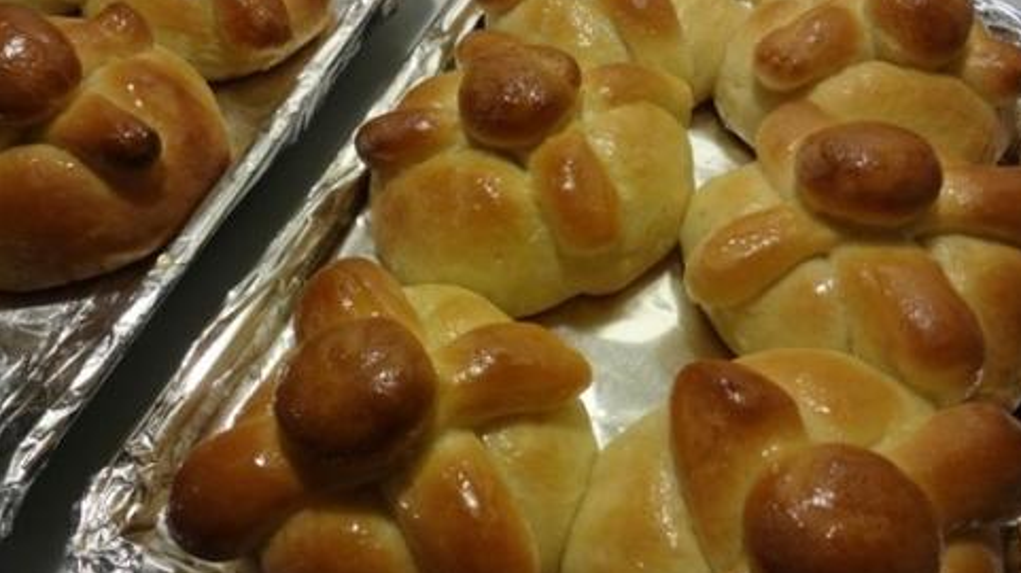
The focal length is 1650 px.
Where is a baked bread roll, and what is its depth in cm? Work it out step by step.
Pixel: (397, 467)
Opposite edges: (194, 552), (589, 378)
Size in pixels = sqrt((589 - 194)^2 + (552 - 378)^2) = 432 px
Physical size ≈ 11.0 cm
Distance from the camera = focal length * physical size / size in pixels = 1650 * 11.0 / 432 = 42.0 cm
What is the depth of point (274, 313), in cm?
50.1
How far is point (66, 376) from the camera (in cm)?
47.9
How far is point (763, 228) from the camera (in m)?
0.47
